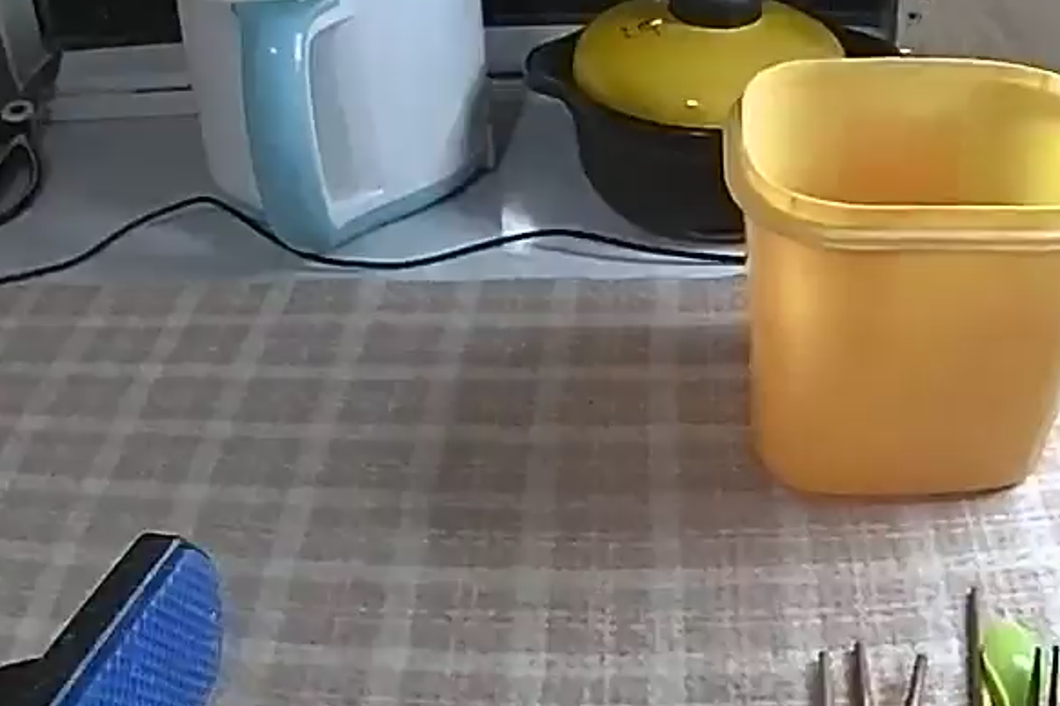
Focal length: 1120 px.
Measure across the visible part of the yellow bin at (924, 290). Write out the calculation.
True size: about 17.3 cm
Opposite edges: (935, 57), (935, 499)
Apparent size = 499 - 57 = 442 px
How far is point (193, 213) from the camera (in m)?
0.595
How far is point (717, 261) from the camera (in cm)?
56.1
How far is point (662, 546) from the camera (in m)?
0.407
